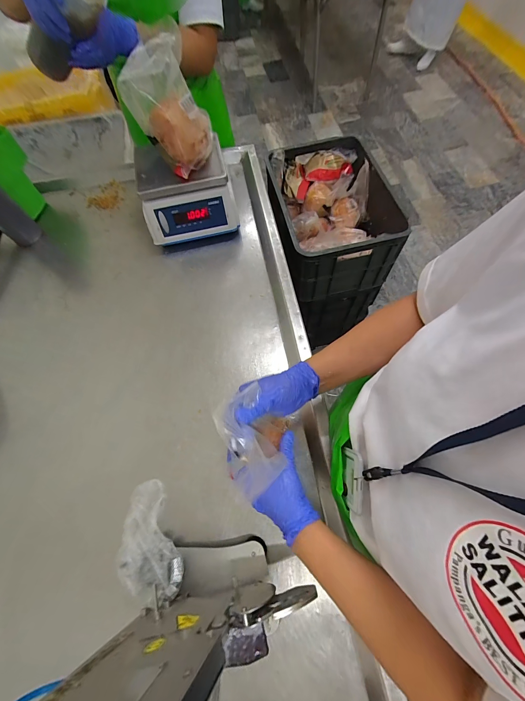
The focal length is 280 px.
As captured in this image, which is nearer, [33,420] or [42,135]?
[33,420]

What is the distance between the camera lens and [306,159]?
101.0cm

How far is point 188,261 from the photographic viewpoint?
0.731 m

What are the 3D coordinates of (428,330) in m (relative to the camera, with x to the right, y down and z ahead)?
(0.166, -0.020, 0.276)

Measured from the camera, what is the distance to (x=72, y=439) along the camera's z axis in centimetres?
58.4

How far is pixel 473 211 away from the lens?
165.1 centimetres

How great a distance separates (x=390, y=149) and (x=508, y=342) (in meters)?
2.481

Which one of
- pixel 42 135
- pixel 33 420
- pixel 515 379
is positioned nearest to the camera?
pixel 515 379

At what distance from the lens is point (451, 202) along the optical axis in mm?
1684

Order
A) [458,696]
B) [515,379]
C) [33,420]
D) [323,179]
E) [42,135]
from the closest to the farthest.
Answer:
1. [515,379]
2. [458,696]
3. [33,420]
4. [323,179]
5. [42,135]

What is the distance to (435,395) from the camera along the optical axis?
0.232 meters

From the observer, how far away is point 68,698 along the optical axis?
0.802ft

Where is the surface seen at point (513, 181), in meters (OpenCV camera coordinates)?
(1.525, -1.025, 1.676)

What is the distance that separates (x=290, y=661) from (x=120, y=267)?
866 mm

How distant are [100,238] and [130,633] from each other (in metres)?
0.860

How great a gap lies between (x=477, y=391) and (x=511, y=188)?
7.305 ft

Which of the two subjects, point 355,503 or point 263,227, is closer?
point 355,503

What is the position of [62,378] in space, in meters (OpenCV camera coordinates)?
(-0.453, 0.064, 0.625)

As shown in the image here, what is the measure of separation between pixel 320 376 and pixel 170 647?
0.337m

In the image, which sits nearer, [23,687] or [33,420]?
[23,687]

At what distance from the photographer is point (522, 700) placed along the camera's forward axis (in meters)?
0.145

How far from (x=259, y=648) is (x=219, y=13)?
4.526 feet

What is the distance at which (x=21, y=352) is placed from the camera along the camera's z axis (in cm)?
64.6
